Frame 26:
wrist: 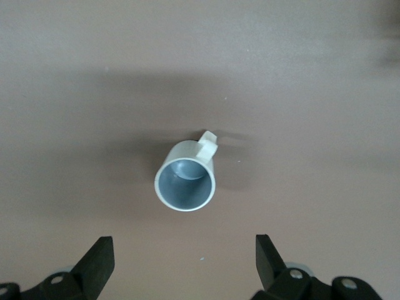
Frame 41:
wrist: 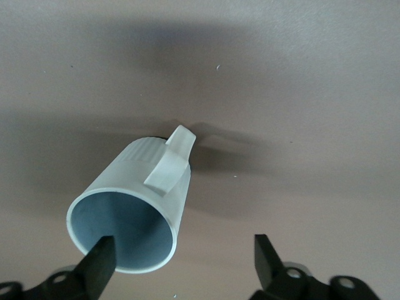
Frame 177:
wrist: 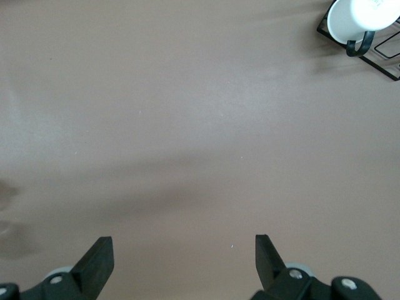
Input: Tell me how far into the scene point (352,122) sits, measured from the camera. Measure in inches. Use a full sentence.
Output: Looking through the camera, point (352,122) is about 22.7 inches away.
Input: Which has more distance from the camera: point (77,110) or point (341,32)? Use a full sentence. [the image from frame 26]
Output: Checking point (341,32) against point (77,110), the farther from the camera turns out to be point (77,110).
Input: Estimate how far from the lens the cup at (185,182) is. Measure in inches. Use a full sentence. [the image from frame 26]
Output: The camera sees the cup at (185,182) at a depth of 17.2 inches.
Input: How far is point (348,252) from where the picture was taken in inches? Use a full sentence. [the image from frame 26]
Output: The photo places point (348,252) at a depth of 19.0 inches.
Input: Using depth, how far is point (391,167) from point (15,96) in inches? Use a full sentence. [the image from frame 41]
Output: A string stretched from point (391,167) to point (15,96) would measure 15.4 inches.
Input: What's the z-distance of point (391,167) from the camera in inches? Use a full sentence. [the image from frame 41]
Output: Point (391,167) lies at roughly 9.4 inches from the camera.
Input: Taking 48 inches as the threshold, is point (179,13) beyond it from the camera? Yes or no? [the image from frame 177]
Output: No
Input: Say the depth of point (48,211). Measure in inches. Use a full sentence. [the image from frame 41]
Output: The distance from the camera to point (48,211) comes out to 12.4 inches.
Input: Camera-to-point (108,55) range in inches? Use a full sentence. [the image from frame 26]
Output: The depth of point (108,55) is 15.1 inches.
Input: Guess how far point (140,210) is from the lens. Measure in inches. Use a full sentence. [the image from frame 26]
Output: The scene depth at point (140,210) is 18.7 inches.
